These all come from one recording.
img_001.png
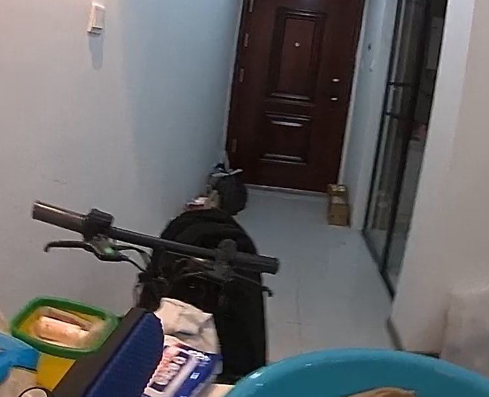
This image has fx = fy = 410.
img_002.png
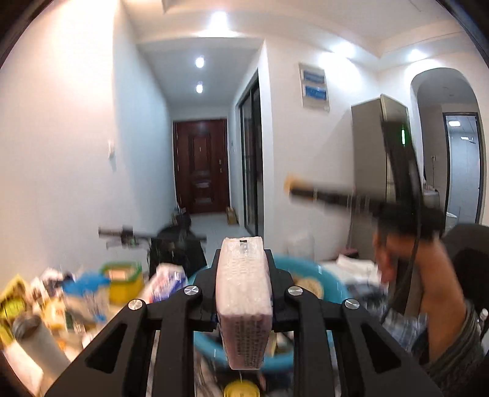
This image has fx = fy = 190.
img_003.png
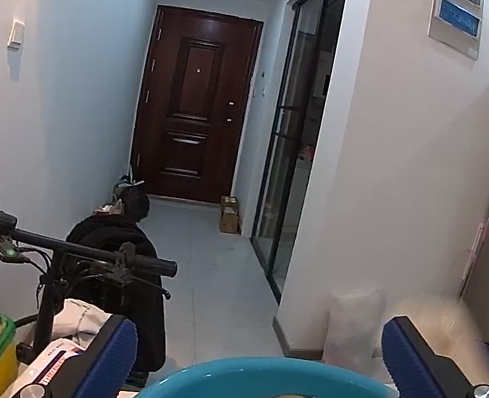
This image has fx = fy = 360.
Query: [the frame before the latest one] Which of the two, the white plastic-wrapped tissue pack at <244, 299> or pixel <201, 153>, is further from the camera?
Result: The farther one is pixel <201, 153>.
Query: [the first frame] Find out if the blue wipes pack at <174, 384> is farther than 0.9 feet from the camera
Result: Yes.
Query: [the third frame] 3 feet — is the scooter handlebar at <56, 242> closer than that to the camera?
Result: Yes.
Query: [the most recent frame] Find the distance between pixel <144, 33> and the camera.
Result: 10.6 feet, roughly.
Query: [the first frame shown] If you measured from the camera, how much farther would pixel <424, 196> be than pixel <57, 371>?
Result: 3.9 feet more distance.
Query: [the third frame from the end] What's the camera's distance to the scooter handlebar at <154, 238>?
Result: The camera is 2.5 feet from the scooter handlebar at <154, 238>.
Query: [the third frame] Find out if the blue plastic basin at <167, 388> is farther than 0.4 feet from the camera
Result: Yes.
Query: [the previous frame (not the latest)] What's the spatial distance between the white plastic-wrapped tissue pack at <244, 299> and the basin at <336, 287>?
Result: 1.2 feet or so.
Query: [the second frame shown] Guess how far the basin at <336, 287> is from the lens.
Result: Roughly 1.1 feet from the viewpoint.
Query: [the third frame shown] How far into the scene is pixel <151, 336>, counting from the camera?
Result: It's 3.6 feet away.
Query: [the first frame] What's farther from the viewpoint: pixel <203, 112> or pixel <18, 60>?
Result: Pixel <203, 112> is further away.
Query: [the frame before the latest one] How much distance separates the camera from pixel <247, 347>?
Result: Estimated at 0.2 feet.
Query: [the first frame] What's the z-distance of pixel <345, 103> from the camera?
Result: The camera is 12.7 feet from pixel <345, 103>.
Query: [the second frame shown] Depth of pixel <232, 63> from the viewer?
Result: Depth: 6.2 feet.
